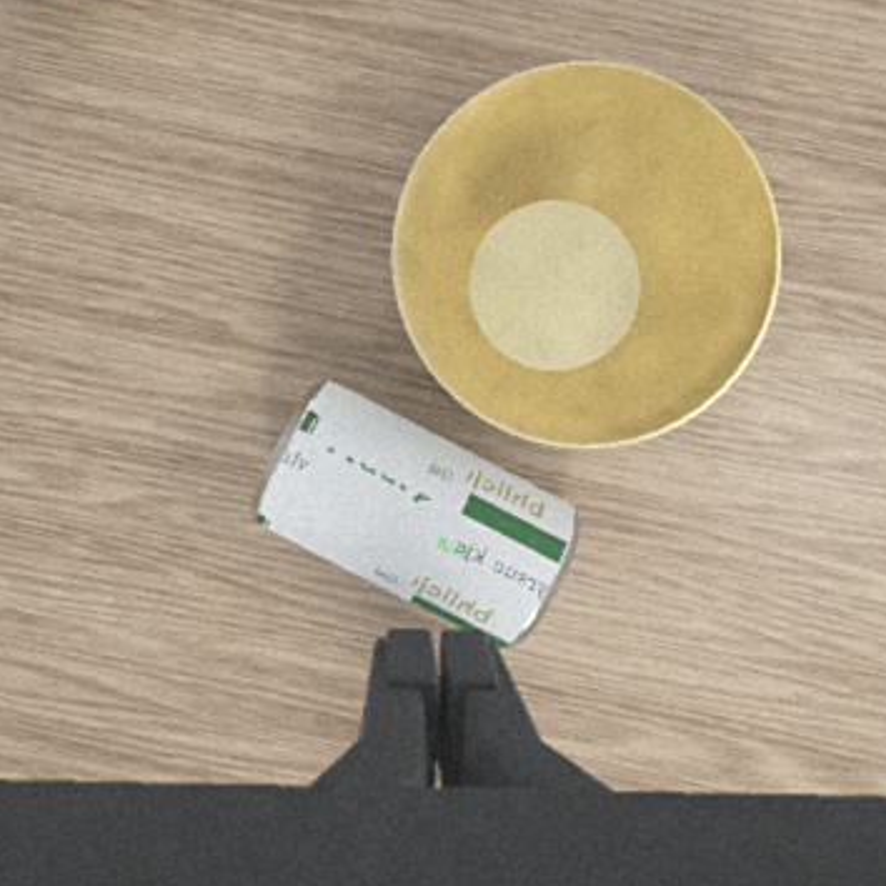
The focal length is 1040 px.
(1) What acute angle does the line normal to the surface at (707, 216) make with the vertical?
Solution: 62°.
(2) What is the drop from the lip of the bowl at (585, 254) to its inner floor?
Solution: 6.9 cm.
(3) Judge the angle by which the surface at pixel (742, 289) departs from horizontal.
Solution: 72°.
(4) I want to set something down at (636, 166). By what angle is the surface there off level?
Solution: 57°.
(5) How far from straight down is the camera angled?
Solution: 4°.
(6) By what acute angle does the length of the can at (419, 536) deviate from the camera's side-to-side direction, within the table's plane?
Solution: 27°.
